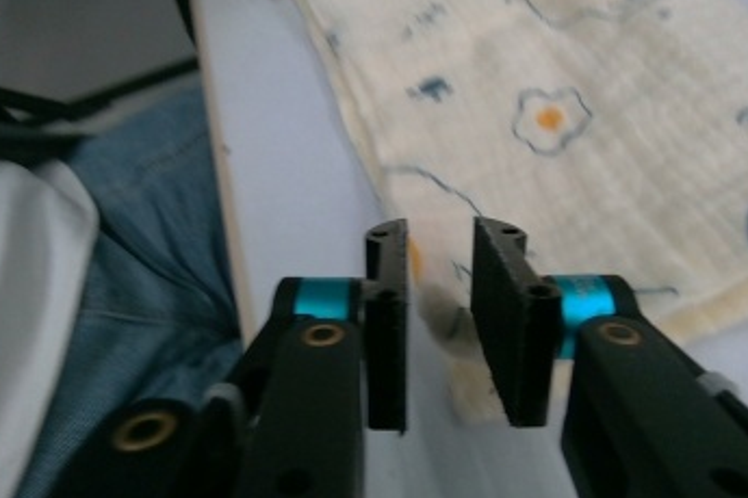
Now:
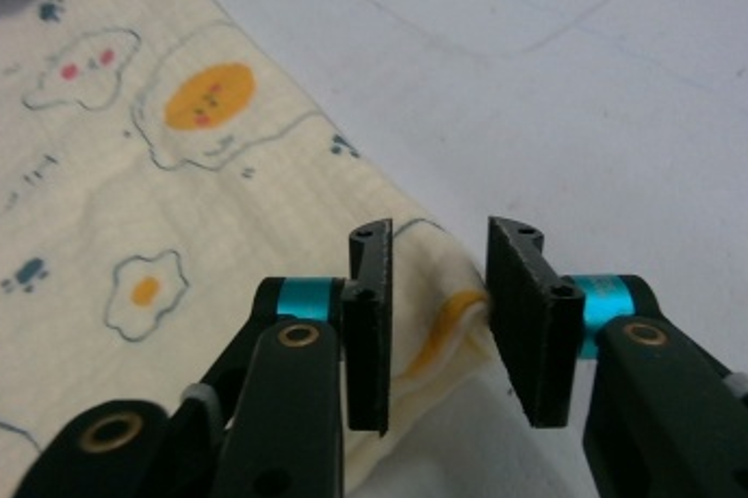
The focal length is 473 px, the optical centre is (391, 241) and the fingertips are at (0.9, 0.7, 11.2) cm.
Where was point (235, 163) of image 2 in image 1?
[648, 9]
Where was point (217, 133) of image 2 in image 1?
out of view
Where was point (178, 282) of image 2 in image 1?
[581, 112]
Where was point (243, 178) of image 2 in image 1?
[659, 20]
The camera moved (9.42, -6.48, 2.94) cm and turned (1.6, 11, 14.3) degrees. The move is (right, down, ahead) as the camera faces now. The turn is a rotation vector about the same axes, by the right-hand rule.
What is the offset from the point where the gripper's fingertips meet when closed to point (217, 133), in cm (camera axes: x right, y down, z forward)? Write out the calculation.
Same point in image 1: out of view, so can't triangulate
Depth by eye ≈ 16.8 cm
Right of the camera = (x - centre x) * depth / focal length = (217 - 391) * 16.8 / 473 = -6.2 cm
Down from the camera = (y - centre y) * depth / focal length = (133 - 241) * 16.8 / 473 = -3.8 cm
From the fingertips = (right, down, depth) - fingertips = (-6.2, -3.8, 16.8) - (0.9, 0.7, 11.2) = (-7.1, -4.5, 5.6) cm
Between the fingers? no
